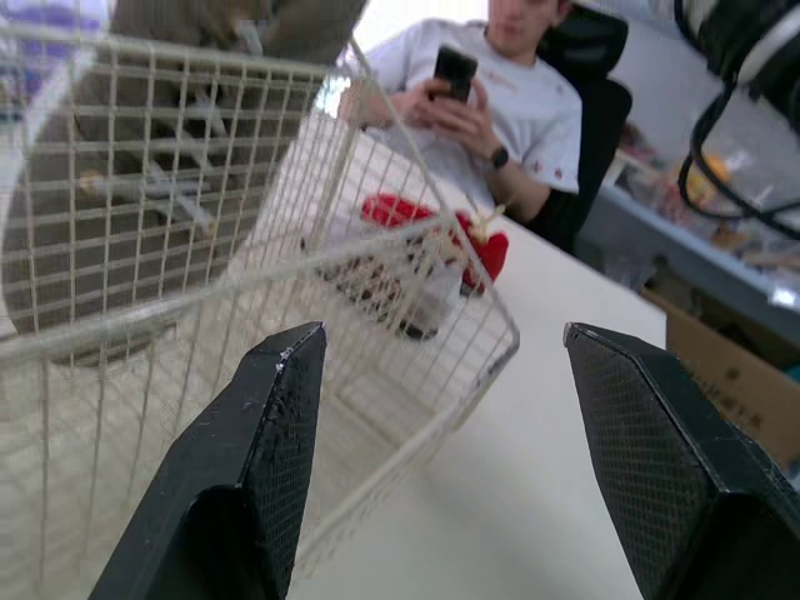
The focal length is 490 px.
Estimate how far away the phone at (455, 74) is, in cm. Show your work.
True size: about 6.4 cm
Endpoints: (435, 68), (472, 79)
Size in the image = sqrt((472 - 435)^2 + (79 - 68)^2) = 39 px
Distance = focal length * true size / size in the image = 490 * 6.4 / 39 = 80.4 cm
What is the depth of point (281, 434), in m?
0.069
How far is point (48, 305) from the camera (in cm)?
20.8
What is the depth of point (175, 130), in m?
0.199
